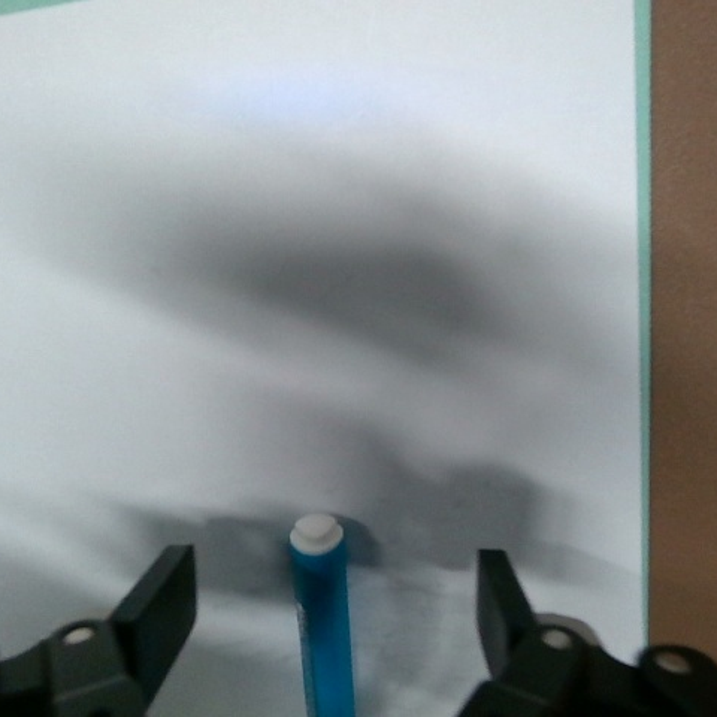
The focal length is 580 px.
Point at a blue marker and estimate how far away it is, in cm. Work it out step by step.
Pixel: (323, 628)
Edge pixels: (298, 616), (349, 613)
Size in pixels = sqrt((349 - 298)**2 + (616 - 613)**2) = 51 px
True size ~ 1.5 cm
Depth = focal length * true size / size in pixels = 580 * 1.5 / 51 = 17.1 cm
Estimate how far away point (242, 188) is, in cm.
14.7
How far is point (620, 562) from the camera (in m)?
0.172
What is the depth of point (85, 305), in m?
0.156
